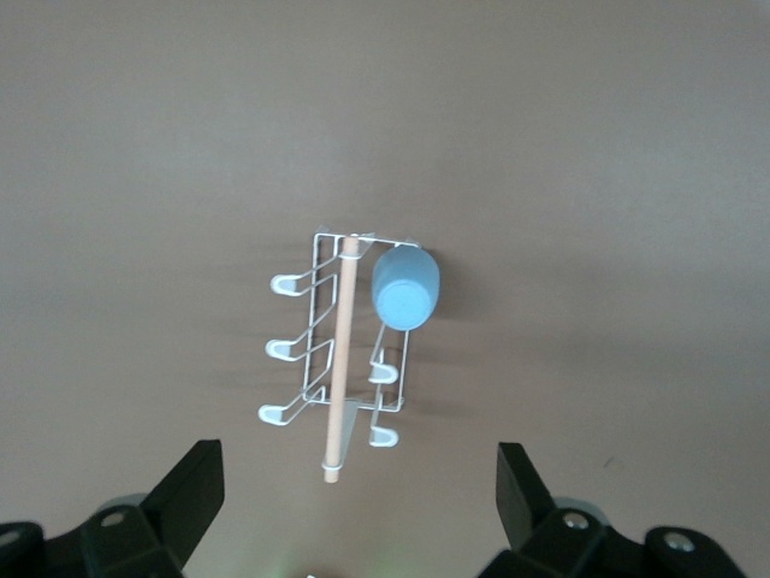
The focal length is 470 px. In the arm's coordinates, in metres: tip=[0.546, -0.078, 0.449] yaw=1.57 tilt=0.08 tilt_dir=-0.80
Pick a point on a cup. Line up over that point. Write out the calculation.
Cup: at (406, 288)
Where the gripper would land: (396, 315)
Error right in the image ≈ 0.010 m
Error up in the image ≈ 0.027 m
Image right, in the arm's axes = (cos(yaw), sin(yaw)) = (cos(1.57), sin(1.57)) = (0.001, 1.000)
Image up, in the arm's axes = (-sin(yaw), cos(yaw)) = (-1.000, 0.001)
Move = error right · image right + error up · image up = 0.010 · (0.001, 1.000) + 0.027 · (-1.000, 0.001) = (-0.027, 0.010) m
Target = tip + move = (0.546, -0.078) + (-0.027, 0.010) = (0.519, -0.068) m
Distance to move = √((-0.027)² + 0.010²) = 0.029 m
Lined up to begin with (within 0.02 m)? 0.029 ≥ 0.02, so no
